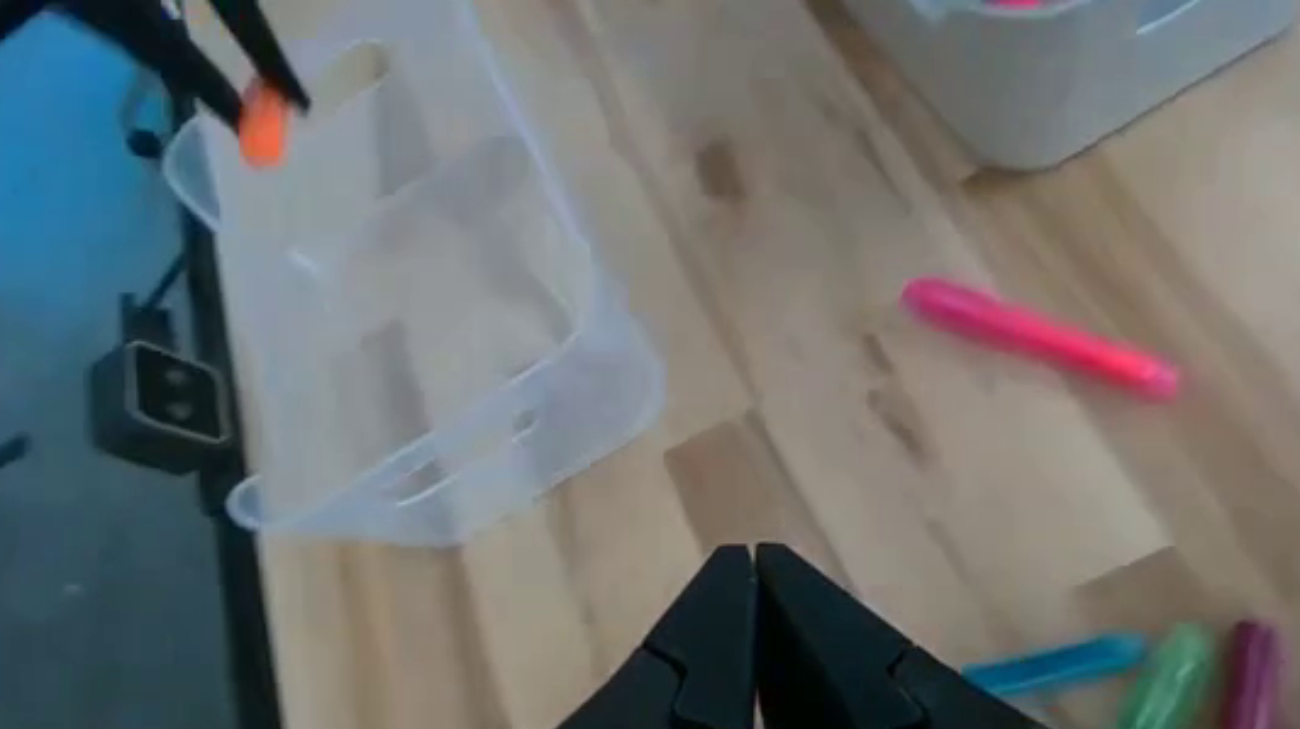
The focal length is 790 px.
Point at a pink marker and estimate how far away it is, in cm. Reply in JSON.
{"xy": [952, 305], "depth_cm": 26.8}
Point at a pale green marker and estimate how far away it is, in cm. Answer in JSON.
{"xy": [1164, 698], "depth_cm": 21.4}
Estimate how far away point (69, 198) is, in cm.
206.7
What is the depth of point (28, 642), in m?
1.60
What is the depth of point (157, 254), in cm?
41.1
